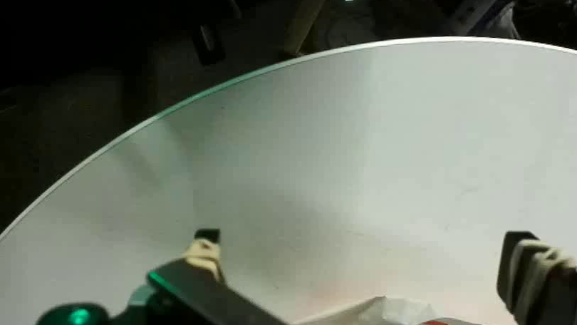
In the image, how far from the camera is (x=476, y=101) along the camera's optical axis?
388 mm

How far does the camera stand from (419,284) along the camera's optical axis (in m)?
0.425

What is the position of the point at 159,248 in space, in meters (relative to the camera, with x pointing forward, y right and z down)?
(0.381, -0.096, 0.064)

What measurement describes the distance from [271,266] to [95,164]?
0.150 metres

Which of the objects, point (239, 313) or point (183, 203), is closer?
point (239, 313)

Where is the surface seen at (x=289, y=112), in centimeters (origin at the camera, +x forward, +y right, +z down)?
(36.9, 0.0, -3.5)

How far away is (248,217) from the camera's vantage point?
1.265 ft

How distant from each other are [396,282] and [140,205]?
0.688 ft

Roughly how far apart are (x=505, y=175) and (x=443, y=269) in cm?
8.8

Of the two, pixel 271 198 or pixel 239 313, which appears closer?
pixel 239 313

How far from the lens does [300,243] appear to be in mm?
398

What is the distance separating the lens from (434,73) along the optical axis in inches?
14.80

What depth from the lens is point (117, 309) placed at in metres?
0.390

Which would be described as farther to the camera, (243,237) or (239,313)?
(243,237)

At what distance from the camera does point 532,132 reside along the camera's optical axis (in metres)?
0.403

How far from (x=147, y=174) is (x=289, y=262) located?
126 millimetres

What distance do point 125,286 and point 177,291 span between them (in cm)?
29.8

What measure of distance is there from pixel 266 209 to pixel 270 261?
4.3 cm

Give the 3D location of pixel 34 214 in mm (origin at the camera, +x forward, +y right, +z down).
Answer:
(362, -181, 37)

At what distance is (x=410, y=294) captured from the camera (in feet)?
1.401

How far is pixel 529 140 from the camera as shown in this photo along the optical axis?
0.404 metres
